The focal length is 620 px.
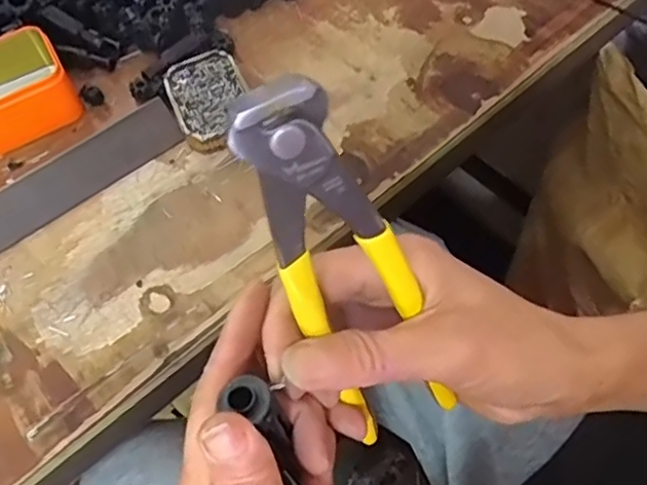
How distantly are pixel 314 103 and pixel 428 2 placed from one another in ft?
1.34

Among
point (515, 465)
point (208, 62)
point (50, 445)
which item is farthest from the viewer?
point (208, 62)

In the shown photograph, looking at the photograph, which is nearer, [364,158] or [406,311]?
[406,311]

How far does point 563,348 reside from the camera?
9.49 inches

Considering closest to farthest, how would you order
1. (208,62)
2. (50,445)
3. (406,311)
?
(406,311) → (50,445) → (208,62)

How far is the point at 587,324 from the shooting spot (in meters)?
0.26

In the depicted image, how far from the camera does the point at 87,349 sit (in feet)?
1.36

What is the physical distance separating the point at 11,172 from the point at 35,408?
7.92 inches

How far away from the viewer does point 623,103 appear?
0.57m

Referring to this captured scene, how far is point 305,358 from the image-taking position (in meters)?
0.22

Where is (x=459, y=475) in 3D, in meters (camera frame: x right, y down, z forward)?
(0.100, 0.171, 0.456)

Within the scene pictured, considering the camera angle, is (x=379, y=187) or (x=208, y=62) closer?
(x=379, y=187)

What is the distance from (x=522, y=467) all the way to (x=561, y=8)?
370 mm

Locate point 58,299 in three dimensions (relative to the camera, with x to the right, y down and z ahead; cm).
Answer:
(-18.7, 4.0, 43.8)

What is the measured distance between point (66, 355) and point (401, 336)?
0.28 metres

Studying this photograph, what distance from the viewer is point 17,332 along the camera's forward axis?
1.398ft

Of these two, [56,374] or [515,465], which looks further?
[515,465]

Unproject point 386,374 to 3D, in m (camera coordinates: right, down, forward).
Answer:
(0.022, 0.047, 0.220)

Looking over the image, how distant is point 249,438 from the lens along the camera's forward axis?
0.646 ft

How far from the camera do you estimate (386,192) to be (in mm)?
454

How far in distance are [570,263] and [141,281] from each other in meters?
0.47

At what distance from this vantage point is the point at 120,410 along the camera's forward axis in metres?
0.40

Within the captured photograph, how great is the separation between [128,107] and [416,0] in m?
0.27
